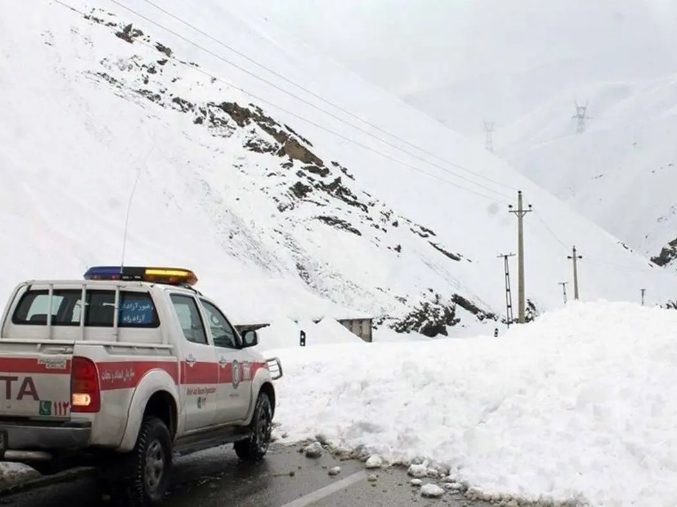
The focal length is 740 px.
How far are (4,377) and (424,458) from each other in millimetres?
4509

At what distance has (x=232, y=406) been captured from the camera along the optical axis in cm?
817

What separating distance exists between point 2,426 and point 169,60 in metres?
59.3

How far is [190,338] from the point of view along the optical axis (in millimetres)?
7529

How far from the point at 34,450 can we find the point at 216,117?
5344 centimetres

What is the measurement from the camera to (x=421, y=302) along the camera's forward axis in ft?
179

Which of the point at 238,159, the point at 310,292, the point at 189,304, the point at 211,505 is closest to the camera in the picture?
the point at 211,505

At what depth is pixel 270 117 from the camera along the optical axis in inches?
2481

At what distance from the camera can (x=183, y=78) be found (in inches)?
2372

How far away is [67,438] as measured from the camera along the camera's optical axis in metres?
5.65

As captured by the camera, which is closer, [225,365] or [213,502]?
[213,502]

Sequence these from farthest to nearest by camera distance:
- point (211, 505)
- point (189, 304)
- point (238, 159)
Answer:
1. point (238, 159)
2. point (189, 304)
3. point (211, 505)

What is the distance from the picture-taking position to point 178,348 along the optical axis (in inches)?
279

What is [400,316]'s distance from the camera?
51.3 meters

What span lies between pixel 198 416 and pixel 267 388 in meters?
2.12

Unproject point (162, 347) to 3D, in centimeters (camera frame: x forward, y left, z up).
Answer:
(680, 162, -87)

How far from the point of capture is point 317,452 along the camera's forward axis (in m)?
8.77

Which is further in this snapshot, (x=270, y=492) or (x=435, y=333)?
(x=435, y=333)

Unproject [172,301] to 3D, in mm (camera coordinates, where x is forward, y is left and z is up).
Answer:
(7537, 1681, -488)

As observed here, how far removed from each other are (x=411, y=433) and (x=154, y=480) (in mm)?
3368

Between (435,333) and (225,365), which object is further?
(435,333)

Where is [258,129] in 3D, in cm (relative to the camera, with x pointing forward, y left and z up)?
(5938, 640, 1001)

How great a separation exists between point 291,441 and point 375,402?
3.97 feet
